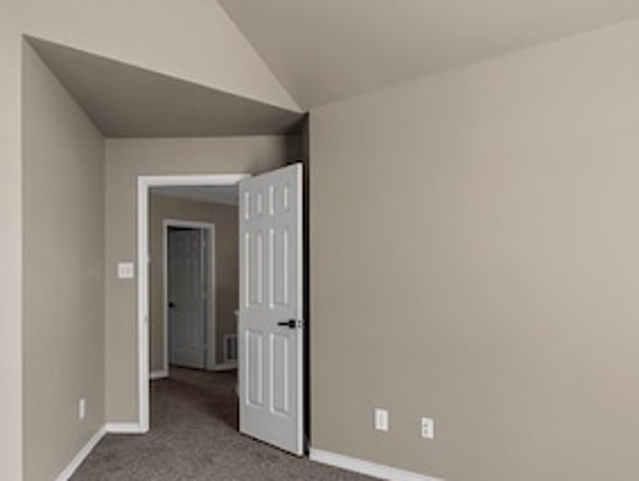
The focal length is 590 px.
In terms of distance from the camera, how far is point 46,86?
294 centimetres

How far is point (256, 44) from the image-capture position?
3.70 metres

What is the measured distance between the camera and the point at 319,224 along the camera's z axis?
4.07 metres

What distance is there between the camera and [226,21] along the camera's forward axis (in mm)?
3559

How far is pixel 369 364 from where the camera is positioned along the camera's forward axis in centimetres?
382

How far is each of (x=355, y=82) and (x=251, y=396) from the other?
2.37m

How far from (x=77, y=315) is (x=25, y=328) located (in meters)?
1.00

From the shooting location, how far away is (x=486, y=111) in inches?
137

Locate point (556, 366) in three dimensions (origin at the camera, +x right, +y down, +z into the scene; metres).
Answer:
(1.12, 0.64, 3.23)

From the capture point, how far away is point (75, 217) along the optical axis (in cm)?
357

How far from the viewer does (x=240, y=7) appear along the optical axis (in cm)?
348

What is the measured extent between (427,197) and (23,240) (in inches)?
89.7

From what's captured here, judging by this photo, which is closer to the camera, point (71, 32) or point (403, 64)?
point (71, 32)

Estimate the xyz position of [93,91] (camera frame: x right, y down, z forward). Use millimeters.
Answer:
(-1390, -903, 3381)

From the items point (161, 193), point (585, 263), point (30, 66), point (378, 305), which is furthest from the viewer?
point (161, 193)

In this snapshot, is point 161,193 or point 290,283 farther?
point 161,193

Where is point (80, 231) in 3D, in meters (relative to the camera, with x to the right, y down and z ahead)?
(-1.63, -0.06, 3.69)

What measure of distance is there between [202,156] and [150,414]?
2.28 m

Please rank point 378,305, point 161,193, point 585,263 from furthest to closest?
point 161,193 > point 378,305 > point 585,263

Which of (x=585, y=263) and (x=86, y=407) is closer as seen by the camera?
(x=585, y=263)

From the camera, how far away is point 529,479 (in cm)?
328

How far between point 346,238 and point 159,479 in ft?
6.32

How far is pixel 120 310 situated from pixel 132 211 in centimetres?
81
